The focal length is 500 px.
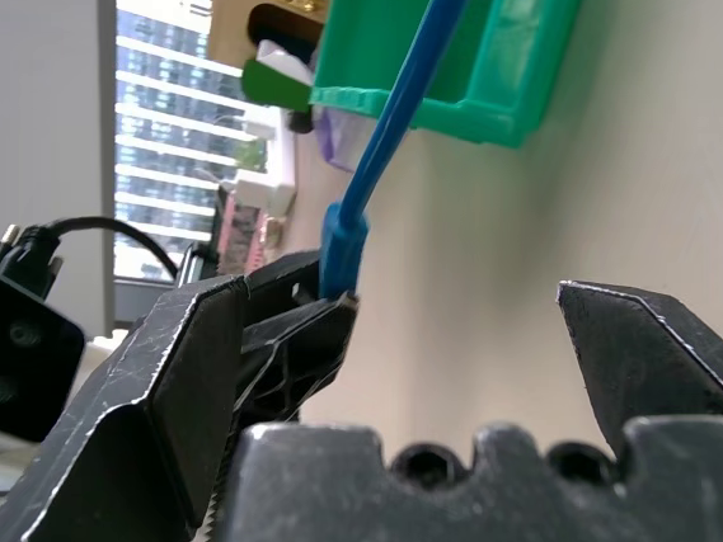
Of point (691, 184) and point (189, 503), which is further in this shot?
point (691, 184)

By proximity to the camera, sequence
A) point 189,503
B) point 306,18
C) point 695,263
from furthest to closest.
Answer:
point 306,18, point 695,263, point 189,503

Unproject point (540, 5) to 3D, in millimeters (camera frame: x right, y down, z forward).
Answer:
(68, -101, 191)

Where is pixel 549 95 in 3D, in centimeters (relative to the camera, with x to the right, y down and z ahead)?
(8.4, -7.8, 22.4)

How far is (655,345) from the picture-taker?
7.1 centimetres

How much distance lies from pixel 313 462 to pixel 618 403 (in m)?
0.058

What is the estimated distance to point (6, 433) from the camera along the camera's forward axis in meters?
0.151

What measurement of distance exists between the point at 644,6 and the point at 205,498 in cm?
21.1

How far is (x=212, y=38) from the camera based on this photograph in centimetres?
45.0

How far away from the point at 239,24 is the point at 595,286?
0.436 m

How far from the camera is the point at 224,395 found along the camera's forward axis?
83mm

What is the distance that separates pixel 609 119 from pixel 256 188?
513 mm

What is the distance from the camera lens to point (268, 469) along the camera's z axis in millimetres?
47

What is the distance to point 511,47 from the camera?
198 mm

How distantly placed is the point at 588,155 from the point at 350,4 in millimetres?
201

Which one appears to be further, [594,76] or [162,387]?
[594,76]

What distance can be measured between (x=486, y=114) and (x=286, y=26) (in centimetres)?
32.7

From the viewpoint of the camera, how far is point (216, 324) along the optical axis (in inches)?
3.20

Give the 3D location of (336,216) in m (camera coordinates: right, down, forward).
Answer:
(-0.006, -0.013, 0.126)

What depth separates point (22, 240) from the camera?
0.177 m

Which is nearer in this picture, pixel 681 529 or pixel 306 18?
pixel 681 529

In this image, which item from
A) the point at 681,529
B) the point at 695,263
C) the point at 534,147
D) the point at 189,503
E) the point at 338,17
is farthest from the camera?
the point at 338,17

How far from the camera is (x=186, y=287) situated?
86 mm
